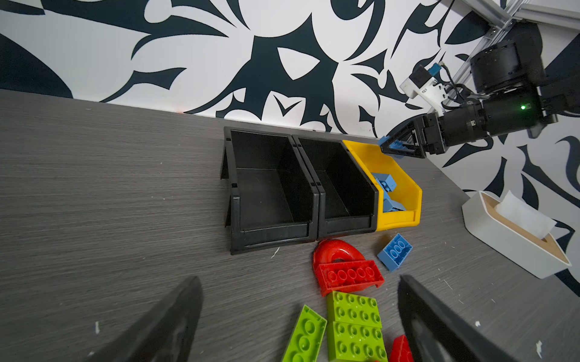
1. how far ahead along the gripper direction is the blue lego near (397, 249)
19 centimetres along the approach axis.
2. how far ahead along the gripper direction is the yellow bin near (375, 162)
38 centimetres along the approach axis.
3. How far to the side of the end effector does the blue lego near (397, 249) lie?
About 18 centimetres right, I think.
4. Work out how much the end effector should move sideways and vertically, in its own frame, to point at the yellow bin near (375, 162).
You'd move 19 centimetres right and 11 centimetres down.
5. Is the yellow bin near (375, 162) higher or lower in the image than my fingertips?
In the image, the yellow bin near (375, 162) appears higher than the fingertips.
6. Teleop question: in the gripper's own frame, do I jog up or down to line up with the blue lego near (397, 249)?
Shift down.
